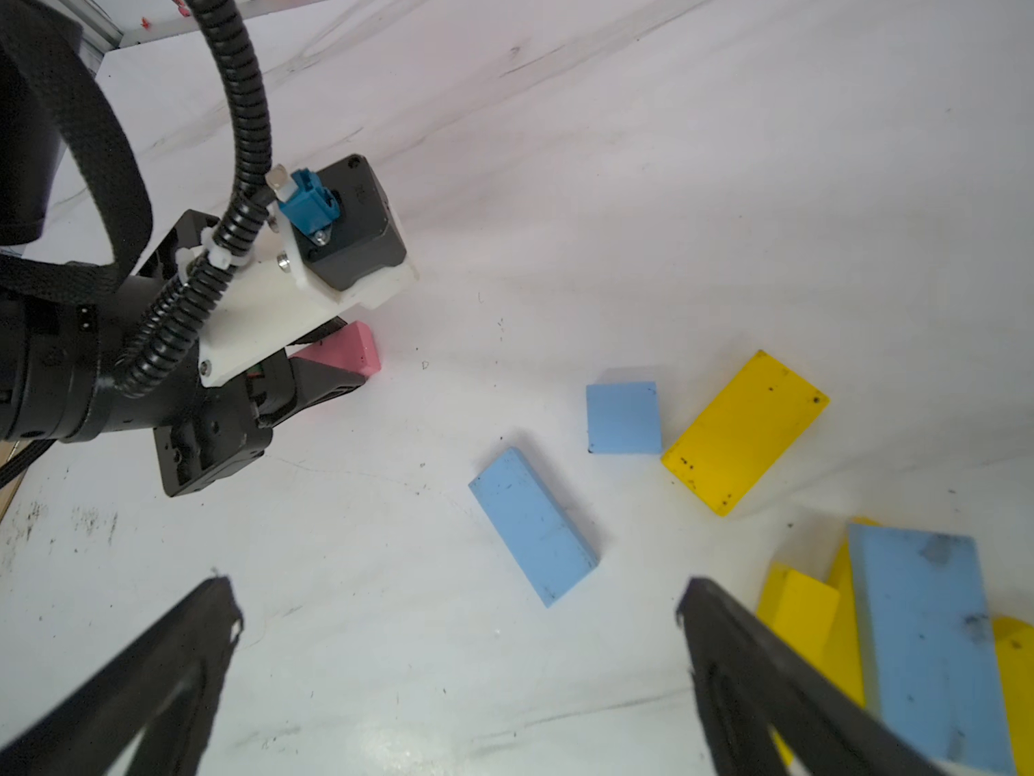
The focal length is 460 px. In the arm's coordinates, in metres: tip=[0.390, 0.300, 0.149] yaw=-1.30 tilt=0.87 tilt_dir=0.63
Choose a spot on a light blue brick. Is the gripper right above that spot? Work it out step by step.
Light blue brick: pixel (533, 524)
Spot straight below the gripper: (558, 564)
Gap right in the image ≈ -0.010 m
Gap up in the image ≈ 0.015 m
Image right, in the arm's axes = (cos(yaw), sin(yaw)) = (cos(-1.30), sin(-1.30)) = (0.267, -0.964)
Image up, in the arm's axes = (-sin(yaw), cos(yaw)) = (0.964, 0.267)
Move = gap right · image right + gap up · image up = -0.010 · (0.267, -0.964) + 0.015 · (0.964, 0.267) = (0.012, 0.014) m
Goal = tip + move = (0.390, 0.300) + (0.012, 0.014) = (0.402, 0.314) m
Length of the move = √(0.012² + 0.014²) = 0.018 m
Lined up (within 0.02 m)? 0.018 < 0.02, so yes
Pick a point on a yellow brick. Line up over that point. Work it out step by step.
Yellow brick: pixel (743, 430)
Spot straight below the gripper: (558, 564)
Gap right in the image ≈ 0.078 m
Gap up in the image ≈ 0.051 m
Image right, in the arm's axes = (cos(yaw), sin(yaw)) = (cos(-1.30), sin(-1.30)) = (0.267, -0.964)
Image up, in the arm's axes = (-sin(yaw), cos(yaw)) = (0.964, 0.267)
Move = gap right · image right + gap up · image up = 0.078 · (0.267, -0.964) + 0.051 · (0.964, 0.267) = (0.070, -0.062) m
Goal = tip + move = (0.390, 0.300) + (0.070, -0.062) = (0.460, 0.238) m
Length of the move = √(0.070² + (-0.062)²) = 0.094 m
Lined up before moving (within 0.02 m)? 0.094 ≥ 0.02, so no
